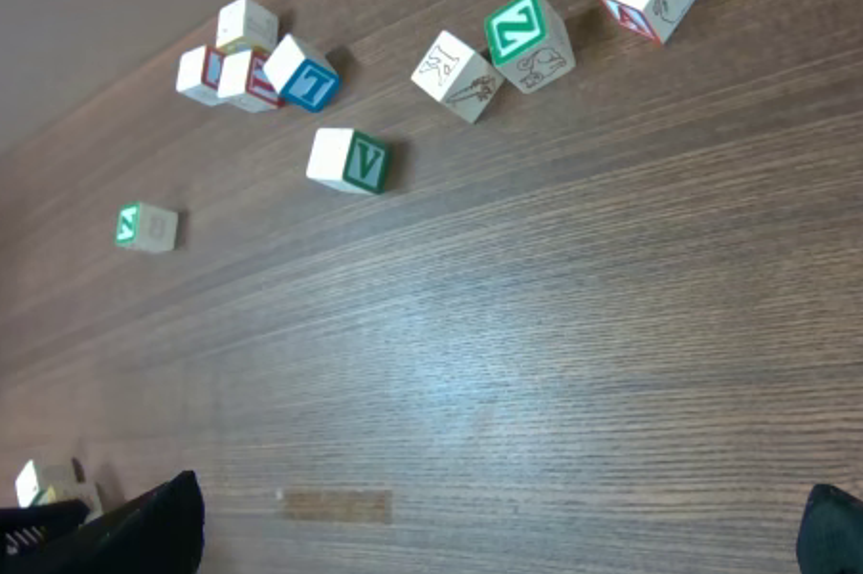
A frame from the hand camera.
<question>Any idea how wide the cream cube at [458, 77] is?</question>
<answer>about 3.7 cm</answer>
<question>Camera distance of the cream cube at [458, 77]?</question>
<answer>about 30.4 cm</answer>
